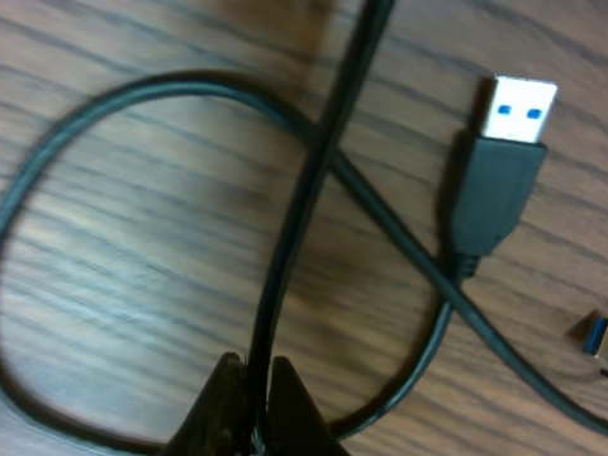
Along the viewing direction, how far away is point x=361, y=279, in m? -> Somewhere near 0.116 m.
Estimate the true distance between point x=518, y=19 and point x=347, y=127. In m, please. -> Best guess: 0.042 m.
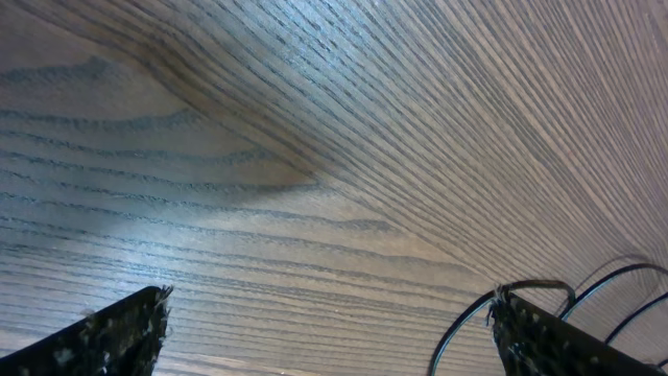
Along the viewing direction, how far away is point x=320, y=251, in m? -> Somewhere near 0.182 m.
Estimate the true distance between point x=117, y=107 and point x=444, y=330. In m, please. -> Best guess: 0.262 m.
